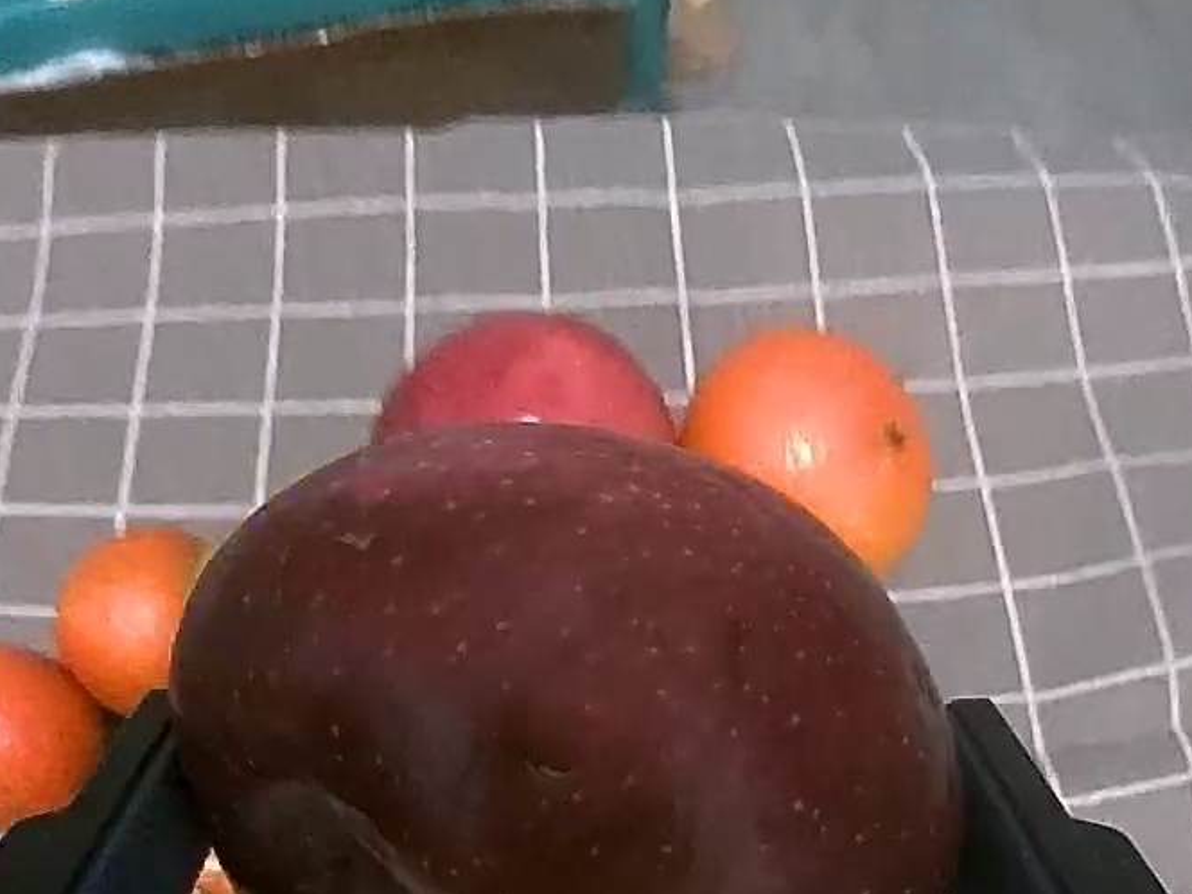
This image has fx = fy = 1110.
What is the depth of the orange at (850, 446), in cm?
26.5
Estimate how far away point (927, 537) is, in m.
0.293
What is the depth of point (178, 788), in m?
0.101
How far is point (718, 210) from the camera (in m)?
0.334
